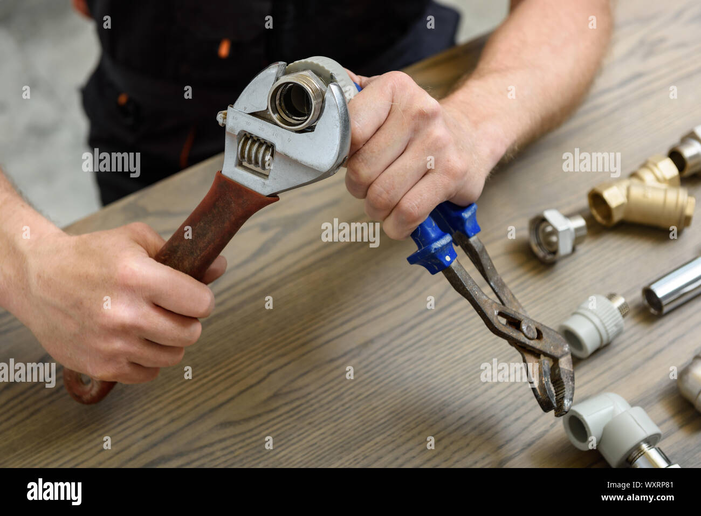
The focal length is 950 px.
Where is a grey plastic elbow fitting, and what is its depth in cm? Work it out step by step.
Location: (616, 432)
Endpoints: (570, 410), (677, 464)
Span in pixels = sqrt((677 - 570)**2 + (464 - 410)**2) = 120 px
Real span ~ 7.7 cm
Distance = focal length * real span / span in pixels = 950 * 7.7 / 120 = 61.0 cm
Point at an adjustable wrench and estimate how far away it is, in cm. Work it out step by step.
Location: (259, 166)
Endpoints: (74, 399), (338, 65)
Span in pixels = sqrt((338 - 74)**2 + (399 - 65)**2) = 426 px
Real span ~ 25.2 cm
Distance = focal length * real span / span in pixels = 950 * 25.2 / 426 = 56.2 cm
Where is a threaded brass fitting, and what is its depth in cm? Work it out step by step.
Location: (645, 197)
Endpoints: (589, 203), (693, 197)
Span in pixels = sqrt((693 - 589)**2 + (203 - 197)**2) = 104 px
Real span ~ 7.9 cm
Distance = focal length * real span / span in pixels = 950 * 7.9 / 104 = 72.2 cm
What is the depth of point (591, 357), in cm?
66.4
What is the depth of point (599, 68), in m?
0.813
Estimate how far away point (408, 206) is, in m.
0.594
